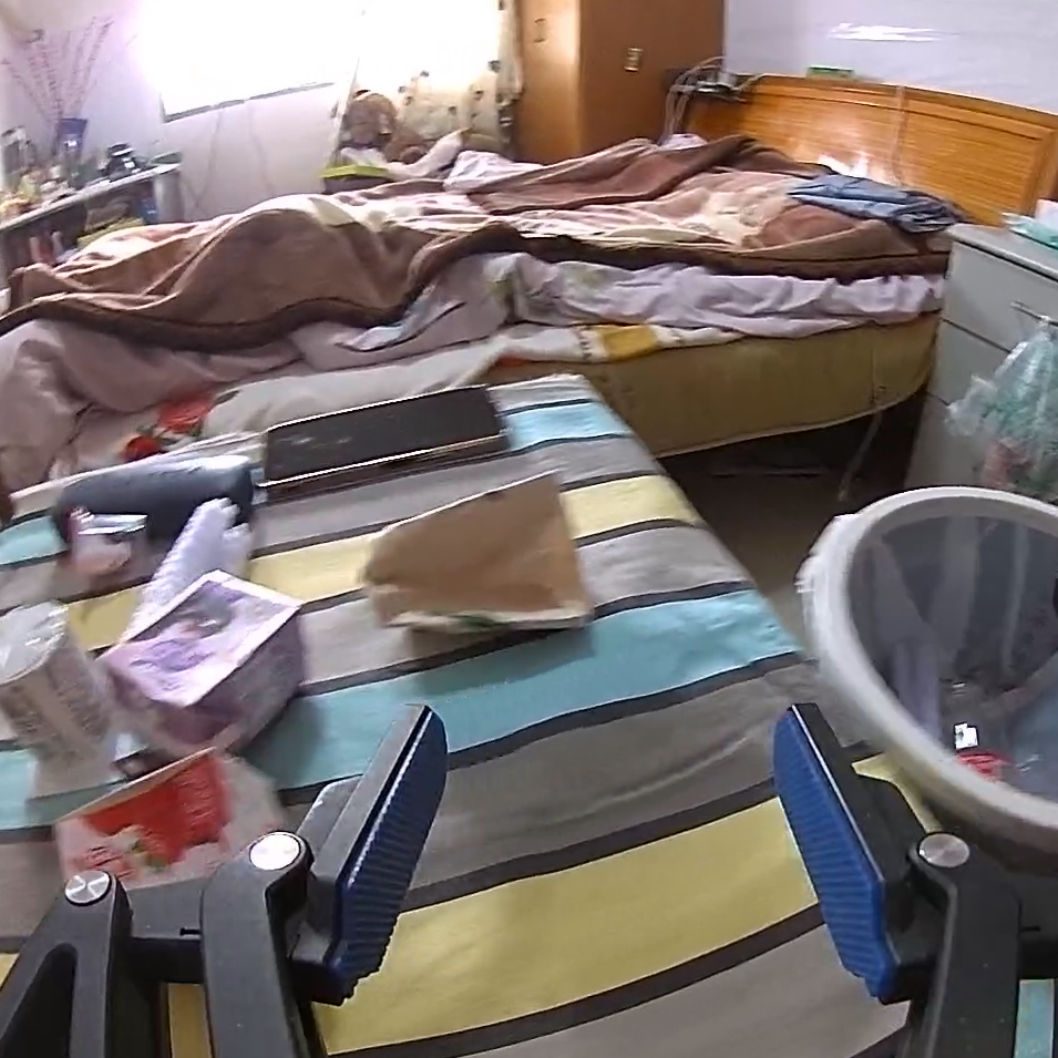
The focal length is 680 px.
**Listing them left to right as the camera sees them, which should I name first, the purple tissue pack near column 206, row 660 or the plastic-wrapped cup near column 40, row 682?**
the plastic-wrapped cup

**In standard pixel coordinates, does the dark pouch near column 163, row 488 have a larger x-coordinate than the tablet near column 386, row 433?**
no

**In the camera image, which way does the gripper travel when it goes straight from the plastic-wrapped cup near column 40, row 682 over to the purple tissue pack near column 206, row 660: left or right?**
right

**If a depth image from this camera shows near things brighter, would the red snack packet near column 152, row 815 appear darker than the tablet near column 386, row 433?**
no

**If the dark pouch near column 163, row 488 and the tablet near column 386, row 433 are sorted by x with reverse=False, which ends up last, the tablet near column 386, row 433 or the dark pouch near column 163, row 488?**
the tablet

